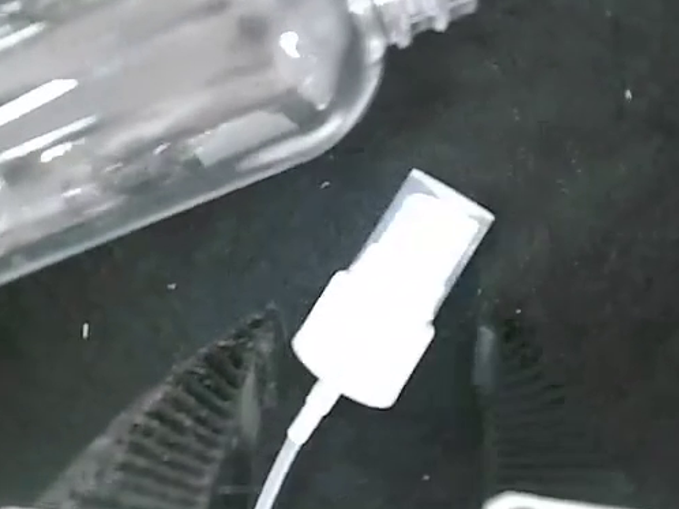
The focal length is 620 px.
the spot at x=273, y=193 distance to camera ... 126 millimeters.
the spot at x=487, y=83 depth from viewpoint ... 121 millimeters.
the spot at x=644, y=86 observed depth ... 121 millimeters.
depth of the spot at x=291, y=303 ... 133 millimeters.
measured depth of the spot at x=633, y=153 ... 125 millimeters.
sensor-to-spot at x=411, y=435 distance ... 141 millimeters.
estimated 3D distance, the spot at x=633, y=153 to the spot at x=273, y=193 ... 73 millimeters.
